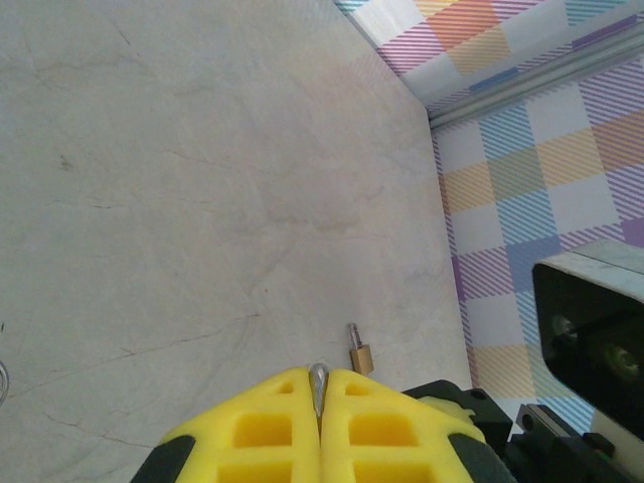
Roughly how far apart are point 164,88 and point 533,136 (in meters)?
0.70

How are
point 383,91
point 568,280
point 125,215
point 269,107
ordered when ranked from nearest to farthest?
point 568,280, point 125,215, point 269,107, point 383,91

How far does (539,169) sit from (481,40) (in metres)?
0.25

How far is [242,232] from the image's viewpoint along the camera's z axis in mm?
293

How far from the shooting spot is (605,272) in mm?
105

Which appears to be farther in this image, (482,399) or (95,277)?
(95,277)

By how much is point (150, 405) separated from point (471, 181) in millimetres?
734

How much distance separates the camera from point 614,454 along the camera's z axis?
134 mm

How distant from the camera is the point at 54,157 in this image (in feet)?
0.65

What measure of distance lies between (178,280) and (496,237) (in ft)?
2.15

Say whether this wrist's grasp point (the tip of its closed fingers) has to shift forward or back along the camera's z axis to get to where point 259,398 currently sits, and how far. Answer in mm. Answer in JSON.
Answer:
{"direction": "back", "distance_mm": 18}

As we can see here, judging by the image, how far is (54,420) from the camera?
0.568ft

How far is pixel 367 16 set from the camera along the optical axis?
581mm

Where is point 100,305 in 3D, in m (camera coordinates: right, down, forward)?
(-0.110, 0.032, 0.199)

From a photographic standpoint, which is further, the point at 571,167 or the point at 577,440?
the point at 571,167

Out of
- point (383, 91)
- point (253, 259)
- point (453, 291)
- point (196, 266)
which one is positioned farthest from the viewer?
point (453, 291)

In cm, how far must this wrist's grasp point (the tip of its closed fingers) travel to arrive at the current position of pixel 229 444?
3.3

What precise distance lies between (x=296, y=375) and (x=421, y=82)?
29.76 inches

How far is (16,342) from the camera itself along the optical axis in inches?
6.62

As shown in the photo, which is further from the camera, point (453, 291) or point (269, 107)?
point (453, 291)

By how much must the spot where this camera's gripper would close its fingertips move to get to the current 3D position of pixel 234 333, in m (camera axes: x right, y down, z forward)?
(-0.056, 0.026, 0.173)

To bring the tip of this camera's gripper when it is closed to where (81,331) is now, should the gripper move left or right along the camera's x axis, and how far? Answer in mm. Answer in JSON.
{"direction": "left", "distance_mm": 115}

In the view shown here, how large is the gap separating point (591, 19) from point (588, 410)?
619mm

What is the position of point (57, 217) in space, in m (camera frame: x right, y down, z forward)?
(-0.127, -0.012, 0.192)

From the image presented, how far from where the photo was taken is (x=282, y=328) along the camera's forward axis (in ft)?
1.00

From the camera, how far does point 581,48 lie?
2.230 ft

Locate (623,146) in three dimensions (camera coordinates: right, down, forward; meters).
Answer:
(0.508, -0.160, 0.647)
